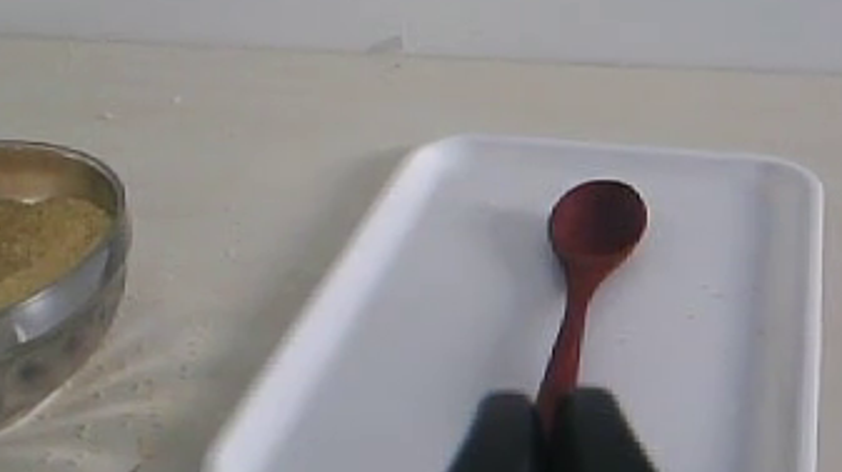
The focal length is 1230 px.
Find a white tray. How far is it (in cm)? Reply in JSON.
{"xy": [435, 315], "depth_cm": 49.3}
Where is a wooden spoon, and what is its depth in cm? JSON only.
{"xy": [600, 216], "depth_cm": 52.8}
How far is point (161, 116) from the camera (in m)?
0.659
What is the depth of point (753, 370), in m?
0.458
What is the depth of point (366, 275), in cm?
51.4
